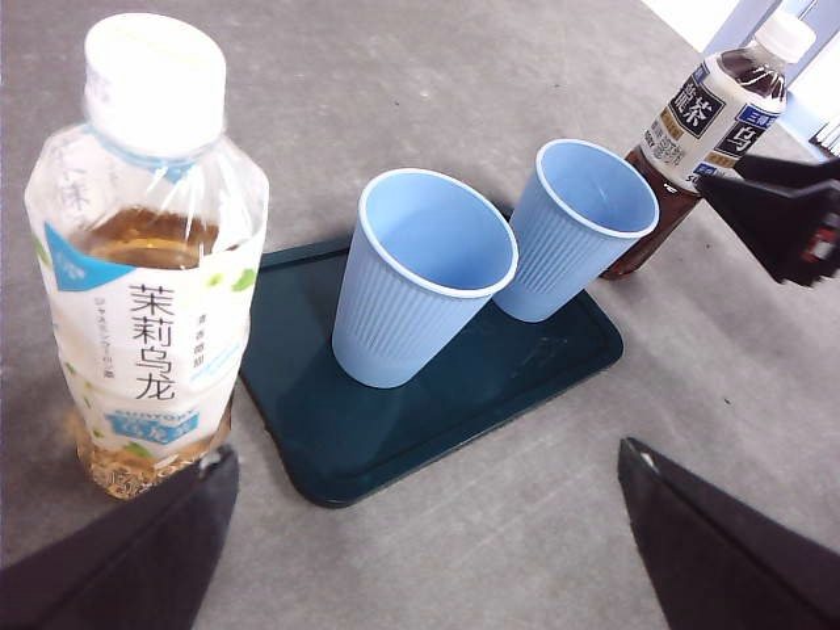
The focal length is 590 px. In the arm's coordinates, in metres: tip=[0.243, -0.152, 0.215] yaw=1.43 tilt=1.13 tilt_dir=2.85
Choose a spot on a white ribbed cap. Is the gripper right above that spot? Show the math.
White ribbed cap: at (155, 71)
Where the gripper would land: below the picture
Offset right in the picture ≈ -0.073 m
Offset up in the picture ≈ 0.069 m
Picture right, in the arm's axes = (cos(yaw), sin(yaw)) = (cos(1.43), sin(1.43)) = (0.140, 0.990)
Picture up, in the arm's axes = (-sin(yaw), cos(yaw)) = (-0.990, 0.140)
Move = offset right × picture right + offset up × picture up = -0.073 × (0.140, 0.990) + 0.069 × (-0.990, 0.140) = (-0.079, -0.063) m
Target = tip + move = (0.243, -0.152) + (-0.079, -0.063) = (0.164, -0.215) m
Distance to move = √((-0.079)² + (-0.063)²) = 0.101 m
Lined up (within 0.02 m)? 0.101 ≥ 0.02, so no
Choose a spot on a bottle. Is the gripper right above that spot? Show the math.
Bottle: at (147, 206)
Where the gripper would land: below the picture
Offset right in the picture ≈ -0.074 m
Offset up in the picture ≈ 0.060 m
Picture right, in the arm's axes = (cos(yaw), sin(yaw)) = (cos(1.43), sin(1.43)) = (0.140, 0.990)
Picture up, in the arm's axes = (-sin(yaw), cos(yaw)) = (-0.990, 0.140)
Move = offset right × picture right + offset up × picture up = -0.074 × (0.140, 0.990) + 0.060 × (-0.990, 0.140) = (-0.070, -0.065) m
Target = tip + move = (0.243, -0.152) + (-0.070, -0.065) = (0.173, -0.217) m
Distance to move = √((-0.070)² + (-0.065)²) = 0.096 m
Lined up (within 0.02 m)? 0.096 ≥ 0.02, so no
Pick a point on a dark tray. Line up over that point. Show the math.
Dark tray: at (348, 439)
Where the gripper would land: below the picture
Offset right in the picture ≈ 0.009 m
Offset up in the picture ≈ 0.110 m
Picture right, in the arm's axes = (cos(yaw), sin(yaw)) = (cos(1.43), sin(1.43)) = (0.140, 0.990)
Picture up, in the arm's axes = (-sin(yaw), cos(yaw)) = (-0.990, 0.140)
Move = offset right × picture right + offset up × picture up = 0.009 × (0.140, 0.990) + 0.110 × (-0.990, 0.140) = (-0.108, 0.024) m
Target = tip + move = (0.243, -0.152) + (-0.108, 0.024) = (0.135, -0.128) m
Distance to move = √((-0.108)² + 0.024²) = 0.111 m
Lined up before moving (within 0.02 m)? 0.111 ≥ 0.02, so no
